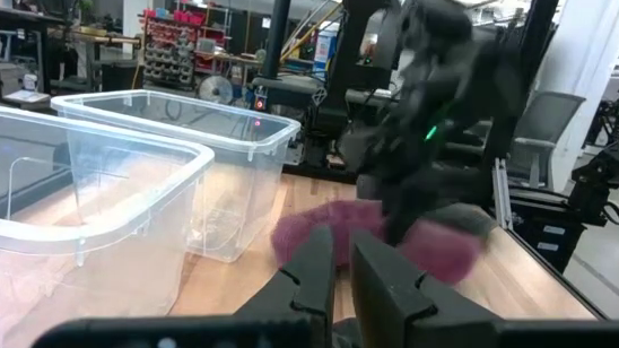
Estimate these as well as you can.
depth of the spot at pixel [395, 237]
approximately 41.7 centimetres
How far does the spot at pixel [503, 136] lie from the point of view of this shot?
approximately 80.1 centimetres
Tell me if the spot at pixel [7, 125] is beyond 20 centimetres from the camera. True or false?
true
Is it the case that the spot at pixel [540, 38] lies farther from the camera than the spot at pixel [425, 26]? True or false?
true
